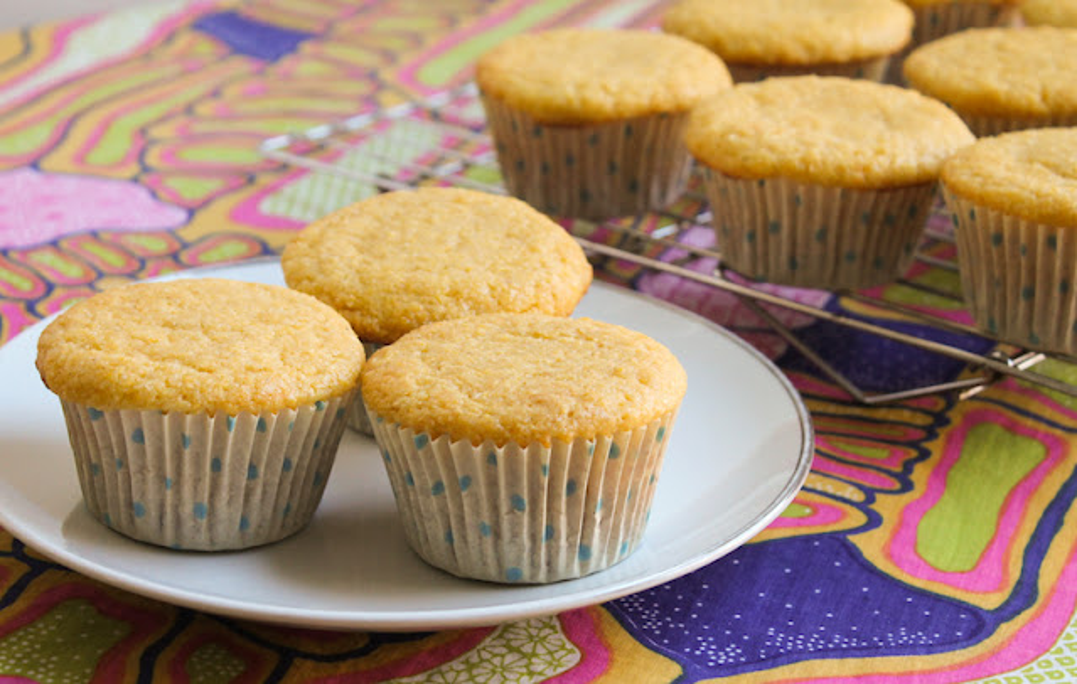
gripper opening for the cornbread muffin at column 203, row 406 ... 70 millimetres.
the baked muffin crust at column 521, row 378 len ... 75 millimetres.
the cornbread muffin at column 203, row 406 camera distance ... 454 millimetres.
